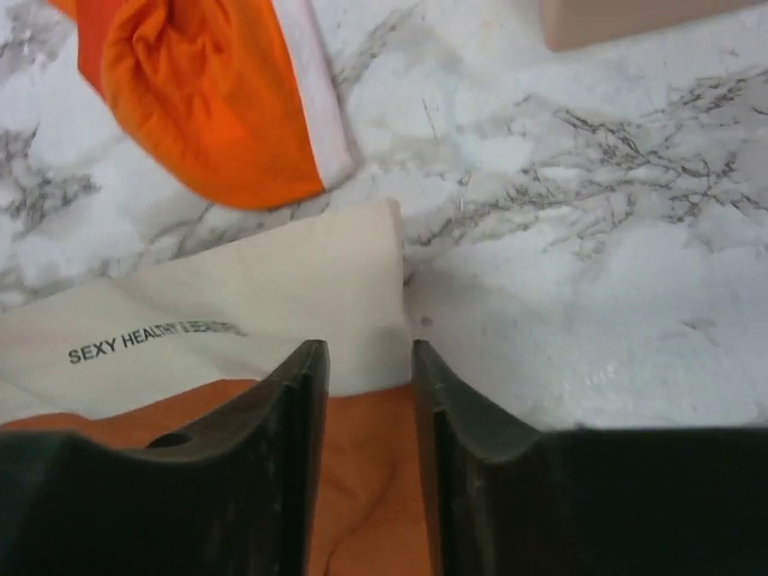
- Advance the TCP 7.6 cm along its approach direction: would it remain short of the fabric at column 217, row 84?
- Yes.
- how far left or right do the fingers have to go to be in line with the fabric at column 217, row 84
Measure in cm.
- 7.8 cm to the left.
